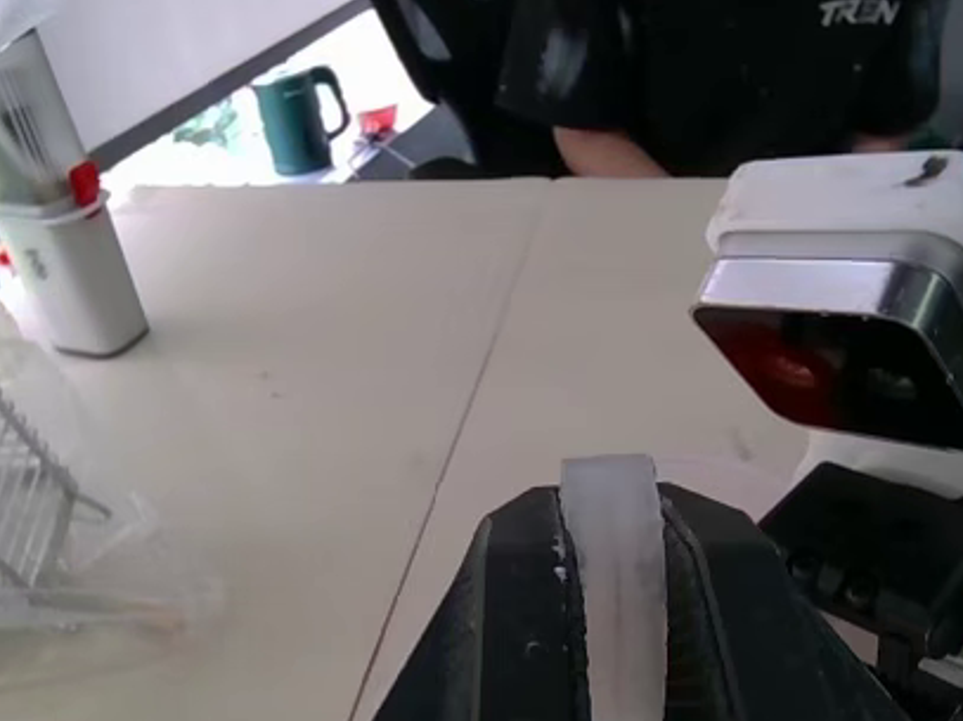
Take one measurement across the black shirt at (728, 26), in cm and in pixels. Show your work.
Actual size ≈ 41.5 cm
Endpoints: (514, 26), (940, 26)
Apparent size = 940 - 514 = 426 px
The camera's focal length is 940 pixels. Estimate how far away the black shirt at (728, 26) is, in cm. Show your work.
Depth = focal length · actual size / apparent size = 940 · 41.5 / 426 = 91.6 cm
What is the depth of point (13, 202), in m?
0.524
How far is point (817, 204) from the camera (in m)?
0.145
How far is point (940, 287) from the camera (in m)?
0.128
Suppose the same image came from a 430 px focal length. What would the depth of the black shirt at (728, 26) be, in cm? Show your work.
Depth = focal length · actual size / apparent size = 430 · 41.5 / 426 = 41.9 cm
